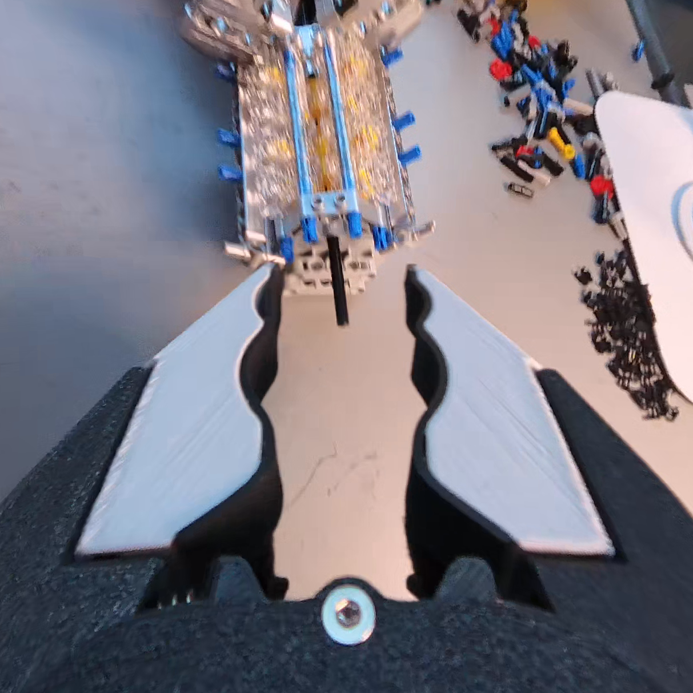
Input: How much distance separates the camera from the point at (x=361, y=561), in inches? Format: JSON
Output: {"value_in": 7.5}
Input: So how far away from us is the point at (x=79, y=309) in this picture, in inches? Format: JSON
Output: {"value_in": 7.3}
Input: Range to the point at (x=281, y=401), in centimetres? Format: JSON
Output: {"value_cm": 19.9}
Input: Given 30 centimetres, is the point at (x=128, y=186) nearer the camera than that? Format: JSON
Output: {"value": true}
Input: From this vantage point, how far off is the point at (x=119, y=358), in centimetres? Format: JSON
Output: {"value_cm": 18.5}
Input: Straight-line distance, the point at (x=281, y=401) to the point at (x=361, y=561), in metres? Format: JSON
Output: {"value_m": 0.072}
